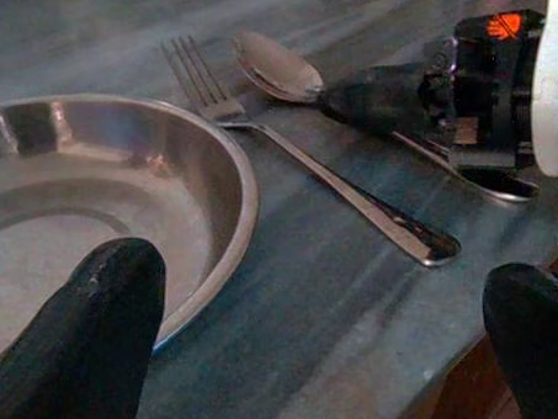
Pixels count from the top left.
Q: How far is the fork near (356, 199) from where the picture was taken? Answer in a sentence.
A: The fork near (356, 199) is at a depth of 20.8 centimetres.
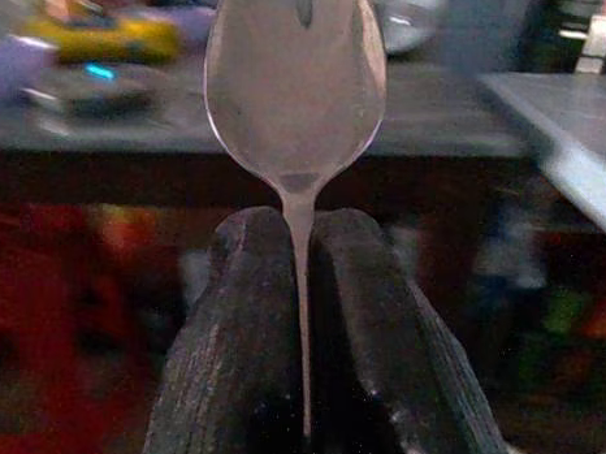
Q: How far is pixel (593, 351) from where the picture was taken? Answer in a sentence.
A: Pixel (593, 351) is at a depth of 100.5 centimetres.
